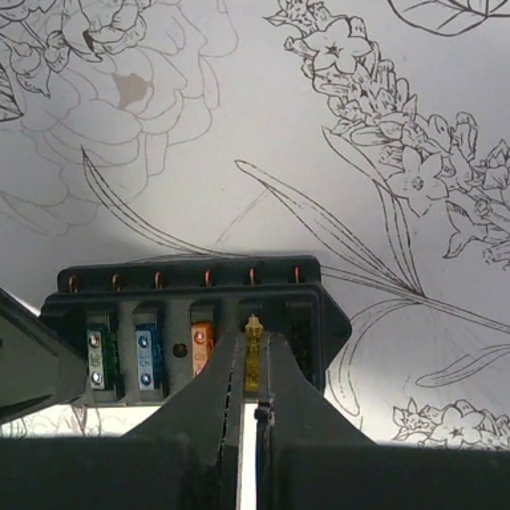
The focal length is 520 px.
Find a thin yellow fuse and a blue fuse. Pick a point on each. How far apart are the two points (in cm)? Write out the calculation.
Thin yellow fuse: pixel (251, 343), depth: about 13.3 cm
Blue fuse: pixel (149, 345), depth: about 16.8 cm
Difference in the image plane: about 3.4 cm
Depth difference = 16.8 - 13.3 = 3.5 cm
Distance = sqrt(difference in the image plane^2 + depth difference^2) = sqrt(3.4^2 + 3.5^2) = 4.9 cm
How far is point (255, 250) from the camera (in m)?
0.190
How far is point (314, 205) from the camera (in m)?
0.186
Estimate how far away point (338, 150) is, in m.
0.183
